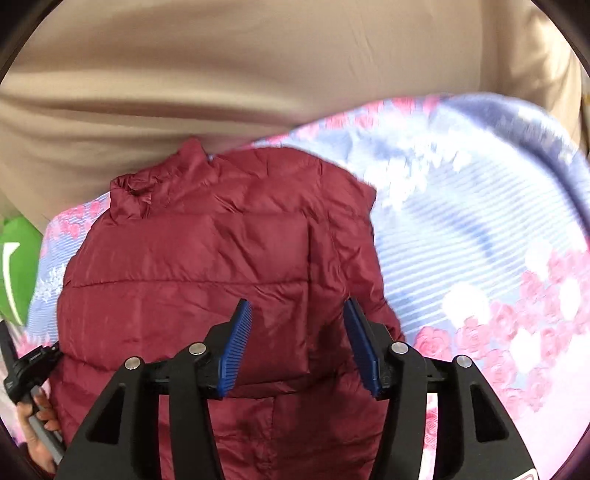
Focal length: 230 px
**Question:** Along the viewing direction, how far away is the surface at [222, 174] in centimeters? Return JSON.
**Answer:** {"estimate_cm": 26.2}

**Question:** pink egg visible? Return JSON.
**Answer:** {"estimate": false}

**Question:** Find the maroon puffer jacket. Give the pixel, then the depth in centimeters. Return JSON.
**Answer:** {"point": [221, 266], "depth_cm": 19.6}

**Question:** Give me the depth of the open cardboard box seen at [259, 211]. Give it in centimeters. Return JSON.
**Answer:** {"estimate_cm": null}

